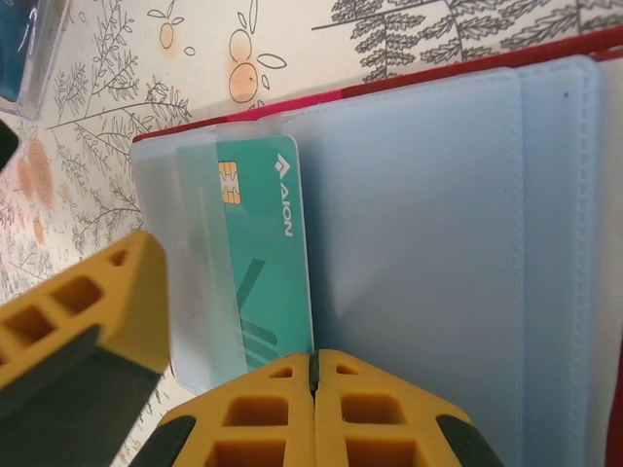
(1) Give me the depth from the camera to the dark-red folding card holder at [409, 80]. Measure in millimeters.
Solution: Estimated at 78 mm.
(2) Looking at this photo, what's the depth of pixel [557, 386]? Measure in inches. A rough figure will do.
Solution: It's roughly 3 in from the lens.
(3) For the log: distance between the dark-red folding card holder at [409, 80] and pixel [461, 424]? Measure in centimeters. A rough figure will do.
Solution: Close to 6 cm.
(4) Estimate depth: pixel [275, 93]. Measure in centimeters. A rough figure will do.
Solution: Maybe 10 cm.
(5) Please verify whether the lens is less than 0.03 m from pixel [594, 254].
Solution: nope
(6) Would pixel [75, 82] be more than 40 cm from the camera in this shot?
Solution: nope
